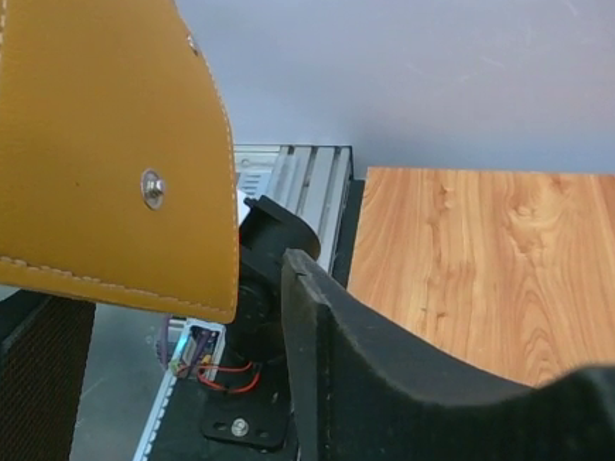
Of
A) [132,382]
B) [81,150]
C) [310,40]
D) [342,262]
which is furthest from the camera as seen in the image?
[310,40]

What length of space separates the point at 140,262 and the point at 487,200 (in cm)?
61.5

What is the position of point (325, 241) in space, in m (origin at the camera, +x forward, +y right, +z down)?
(0.664, 0.017, 0.010)

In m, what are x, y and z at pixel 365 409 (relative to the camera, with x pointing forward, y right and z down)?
(0.069, 0.006, 0.019)

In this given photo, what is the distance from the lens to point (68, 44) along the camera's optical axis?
0.332ft

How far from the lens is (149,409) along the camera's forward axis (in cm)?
52.5

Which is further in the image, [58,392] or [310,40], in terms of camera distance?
[310,40]

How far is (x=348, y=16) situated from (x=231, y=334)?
36.9cm

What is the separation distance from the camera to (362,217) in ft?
2.255

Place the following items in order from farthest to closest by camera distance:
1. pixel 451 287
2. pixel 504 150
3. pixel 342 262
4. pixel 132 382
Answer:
pixel 504 150
pixel 342 262
pixel 451 287
pixel 132 382

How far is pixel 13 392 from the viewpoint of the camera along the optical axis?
8.1cm

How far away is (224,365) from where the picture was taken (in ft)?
1.784

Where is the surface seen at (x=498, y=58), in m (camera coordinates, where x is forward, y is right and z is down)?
(0.671, 0.200, -0.184)

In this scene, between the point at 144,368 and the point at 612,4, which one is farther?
the point at 612,4

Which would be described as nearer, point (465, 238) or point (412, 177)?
point (465, 238)

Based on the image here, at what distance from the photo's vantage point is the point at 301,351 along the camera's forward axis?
4.38 inches

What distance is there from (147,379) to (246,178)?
293 millimetres

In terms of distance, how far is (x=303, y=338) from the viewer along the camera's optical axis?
0.109 meters

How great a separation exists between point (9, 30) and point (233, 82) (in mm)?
676

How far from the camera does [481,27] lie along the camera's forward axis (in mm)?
651

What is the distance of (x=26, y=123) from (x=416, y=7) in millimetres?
620

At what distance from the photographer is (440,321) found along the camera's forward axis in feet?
1.891

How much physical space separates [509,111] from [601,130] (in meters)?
0.097
